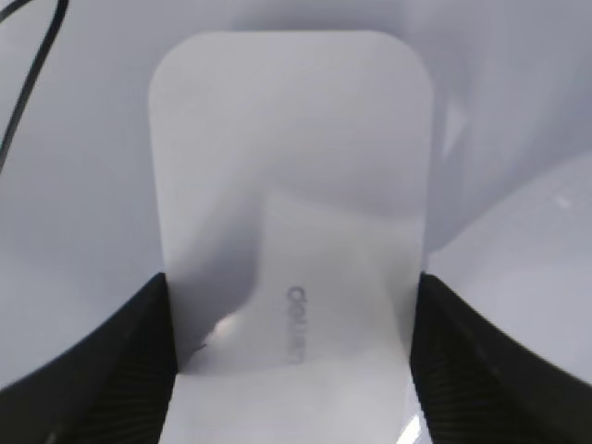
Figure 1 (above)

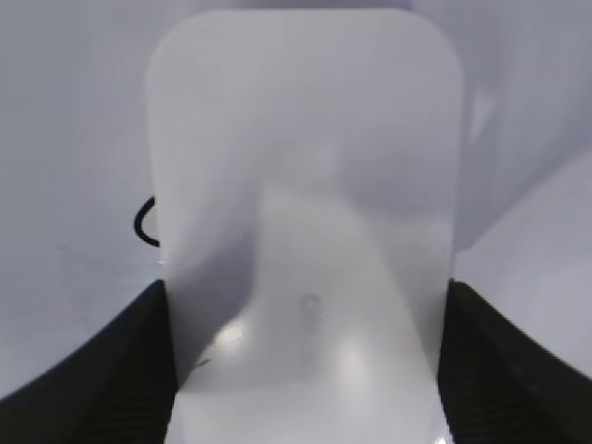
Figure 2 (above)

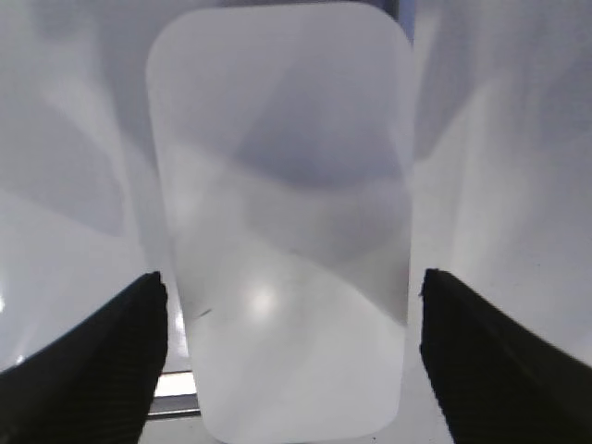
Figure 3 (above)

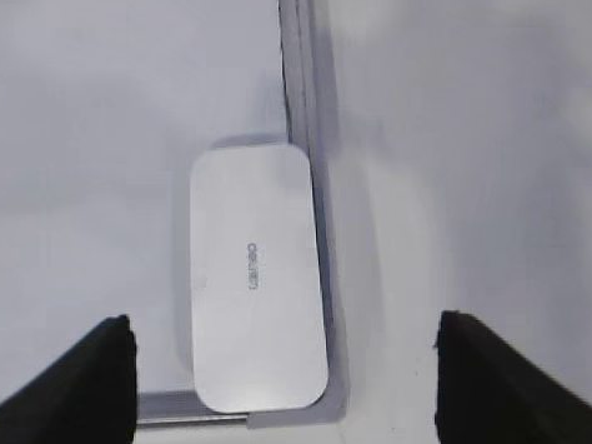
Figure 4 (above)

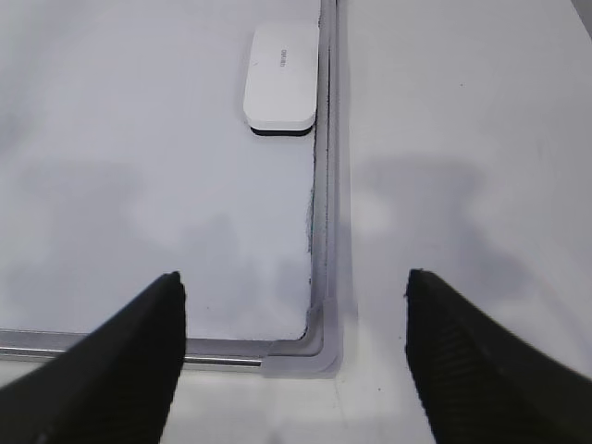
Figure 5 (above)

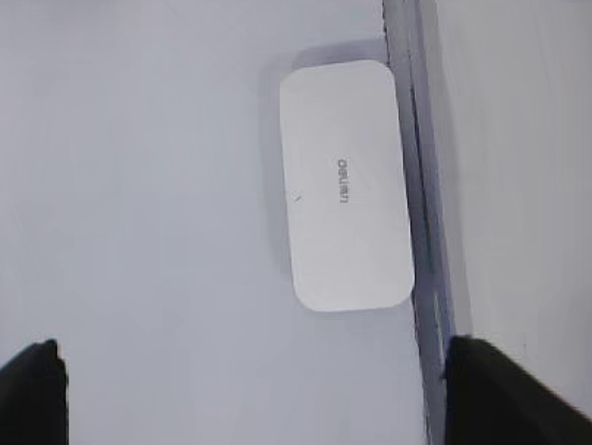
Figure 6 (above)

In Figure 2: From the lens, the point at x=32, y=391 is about 0.08 metres away.
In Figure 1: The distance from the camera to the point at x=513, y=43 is 0.13 metres.
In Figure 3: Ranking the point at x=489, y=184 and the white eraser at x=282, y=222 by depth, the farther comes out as the point at x=489, y=184.
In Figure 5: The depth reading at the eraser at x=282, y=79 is 0.41 metres.
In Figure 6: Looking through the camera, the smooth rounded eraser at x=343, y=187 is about 0.40 metres away.
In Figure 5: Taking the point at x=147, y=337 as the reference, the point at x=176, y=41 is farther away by 0.37 metres.
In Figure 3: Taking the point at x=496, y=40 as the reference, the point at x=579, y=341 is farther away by 0.06 metres.
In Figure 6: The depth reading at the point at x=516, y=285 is 0.39 metres.
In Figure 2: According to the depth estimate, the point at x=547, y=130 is 0.14 metres from the camera.
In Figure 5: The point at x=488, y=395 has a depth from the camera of 0.08 metres.
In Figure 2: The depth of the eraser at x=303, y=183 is 0.10 metres.
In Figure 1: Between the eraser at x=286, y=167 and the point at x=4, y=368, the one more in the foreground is the eraser at x=286, y=167.
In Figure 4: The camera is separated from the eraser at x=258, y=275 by 0.29 metres.
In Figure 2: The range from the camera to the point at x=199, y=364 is 0.12 metres.
